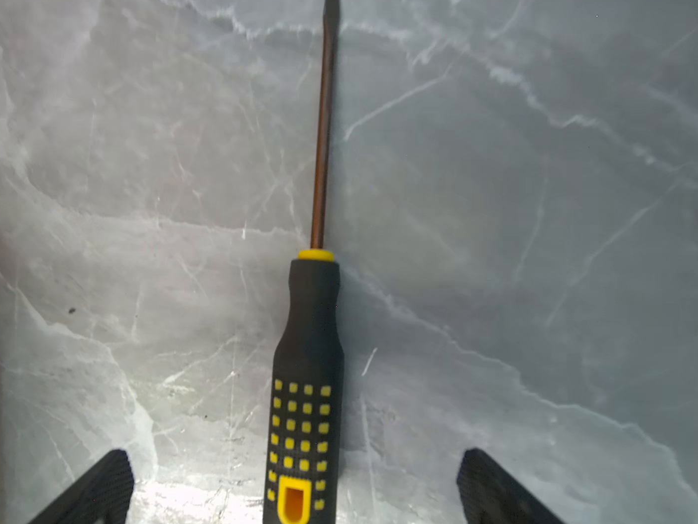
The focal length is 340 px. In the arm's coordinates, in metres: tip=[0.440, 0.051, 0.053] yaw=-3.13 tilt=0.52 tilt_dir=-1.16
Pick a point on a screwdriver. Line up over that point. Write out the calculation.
Screwdriver: pixel (299, 476)
Going straight down, the gripper lands at: (308, 441)
Error right in the picture ≈ -0.003 m
Error up in the picture ≈ -0.011 m
Picture right, in the arm's axes = (cos(yaw), sin(yaw)) = (cos(-3.13), sin(-3.13)) = (-1.000, -0.012)
Picture up, in the arm's axes = (-sin(yaw), cos(yaw)) = (0.012, -1.000)
Move = error right × picture right + error up × picture up = -0.003 × (-1.000, -0.012) + (-0.011) × (0.012, -1.000) = (0.003, 0.011) m
Goal = tip + move = (0.440, 0.051) + (0.003, 0.011) = (0.443, 0.062) m
Length of the move = √(0.003² + 0.011²) = 0.011 m
Lined up already (within 0.02 m)? 0.011 < 0.02, so yes
